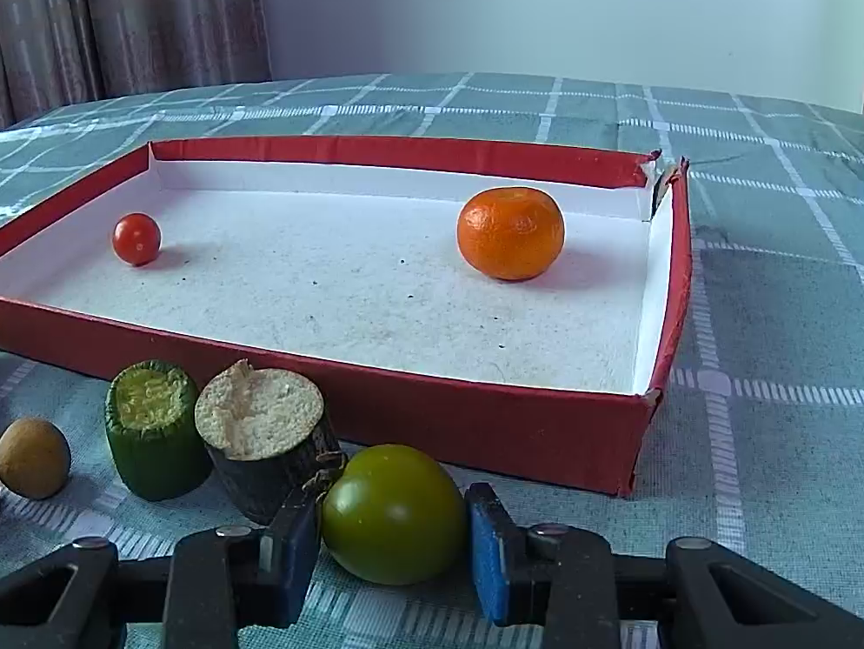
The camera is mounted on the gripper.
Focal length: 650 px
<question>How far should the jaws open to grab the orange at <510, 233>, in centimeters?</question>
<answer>4.5 centimeters.</answer>
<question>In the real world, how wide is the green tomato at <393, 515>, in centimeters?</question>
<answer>3.0 centimeters.</answer>
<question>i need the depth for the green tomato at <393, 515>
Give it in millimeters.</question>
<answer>124 millimeters.</answer>
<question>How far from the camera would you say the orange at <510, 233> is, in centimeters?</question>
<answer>25.4 centimeters.</answer>
